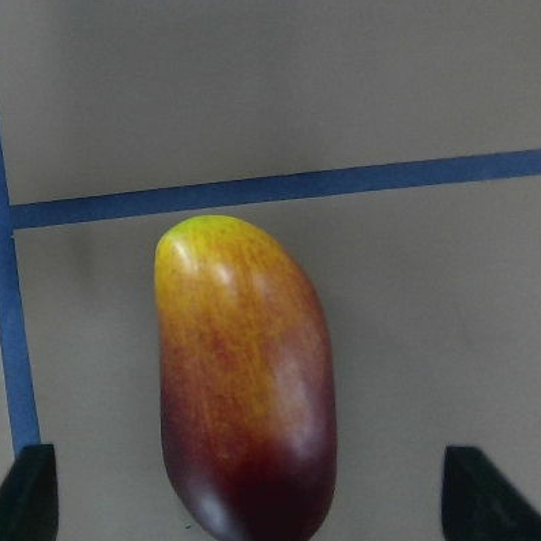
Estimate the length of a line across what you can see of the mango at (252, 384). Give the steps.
Physical size ≈ 5.8 cm
Opposite edges: (161, 389), (333, 380)
Size in pixels = √((333 − 161)² + (389 − 380)²) = 172 px
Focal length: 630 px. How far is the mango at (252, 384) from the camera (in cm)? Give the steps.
Depth = focal length × physical size / size in pixels = 630 × 5.8 / 172 = 21.2 cm
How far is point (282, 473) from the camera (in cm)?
20.5
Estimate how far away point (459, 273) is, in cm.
25.1
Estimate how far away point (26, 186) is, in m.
0.248
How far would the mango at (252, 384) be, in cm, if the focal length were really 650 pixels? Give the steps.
Depth = focal length × physical size / size in pixels = 650 × 5.8 / 172 = 21.9 cm
